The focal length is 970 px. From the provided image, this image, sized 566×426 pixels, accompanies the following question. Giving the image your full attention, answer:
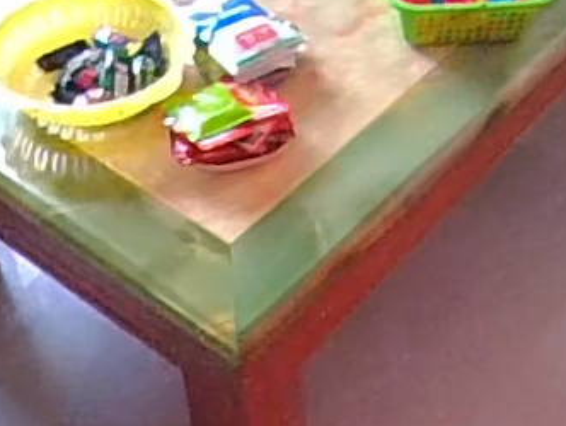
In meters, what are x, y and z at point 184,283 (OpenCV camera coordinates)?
(-0.098, 0.071, 0.979)

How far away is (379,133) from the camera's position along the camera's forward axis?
1.115 metres

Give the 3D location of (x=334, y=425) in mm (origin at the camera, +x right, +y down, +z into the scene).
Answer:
(67, 275, 1256)

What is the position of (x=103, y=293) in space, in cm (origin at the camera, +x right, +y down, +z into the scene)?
(-21.6, 9.7, 118.1)

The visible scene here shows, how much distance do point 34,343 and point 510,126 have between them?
0.820 m

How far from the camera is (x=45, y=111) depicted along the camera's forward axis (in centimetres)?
116.8

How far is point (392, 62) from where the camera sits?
4.004 ft

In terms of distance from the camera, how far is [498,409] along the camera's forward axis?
1.462m

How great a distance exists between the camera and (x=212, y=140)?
41.40 inches

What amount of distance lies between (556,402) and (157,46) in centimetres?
77.5

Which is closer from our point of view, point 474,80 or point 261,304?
point 261,304

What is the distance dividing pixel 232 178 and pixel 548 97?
479mm

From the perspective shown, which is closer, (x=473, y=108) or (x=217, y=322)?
(x=217, y=322)

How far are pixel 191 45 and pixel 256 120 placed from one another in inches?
5.93

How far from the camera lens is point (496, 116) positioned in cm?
117.6

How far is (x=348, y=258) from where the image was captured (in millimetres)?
1031

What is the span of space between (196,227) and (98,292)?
0.214 meters

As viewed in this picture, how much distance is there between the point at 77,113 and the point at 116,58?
8.0cm

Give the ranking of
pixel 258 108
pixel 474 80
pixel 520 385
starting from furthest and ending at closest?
pixel 520 385, pixel 474 80, pixel 258 108

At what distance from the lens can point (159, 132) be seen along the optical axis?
1096 millimetres

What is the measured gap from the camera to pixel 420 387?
4.350 ft

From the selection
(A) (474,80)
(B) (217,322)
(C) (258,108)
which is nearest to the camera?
(B) (217,322)
